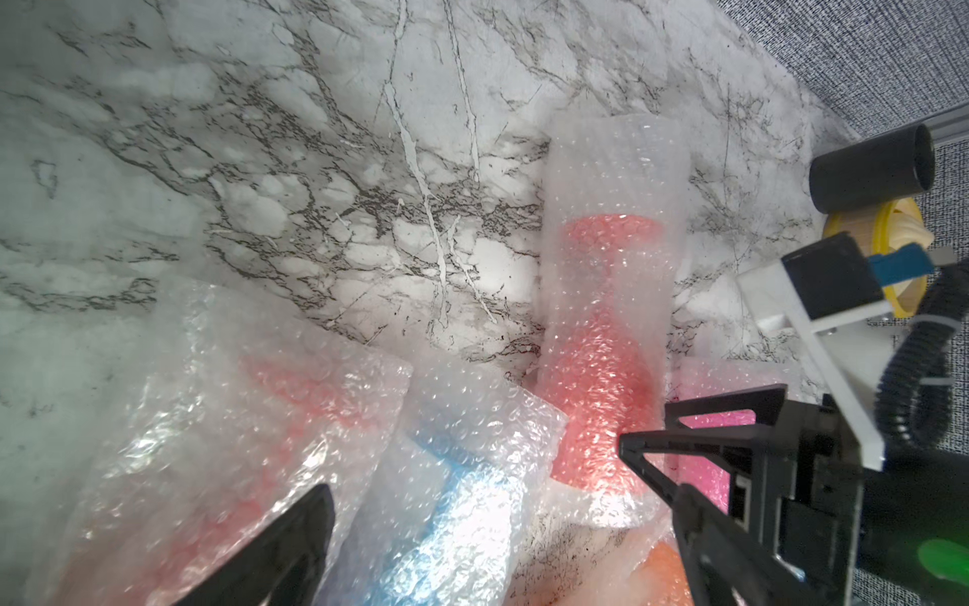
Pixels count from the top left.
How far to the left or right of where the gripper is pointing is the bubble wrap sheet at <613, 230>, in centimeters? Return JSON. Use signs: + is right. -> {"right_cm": 8.1}
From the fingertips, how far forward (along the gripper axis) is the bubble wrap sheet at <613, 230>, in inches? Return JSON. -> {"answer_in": 6.6}
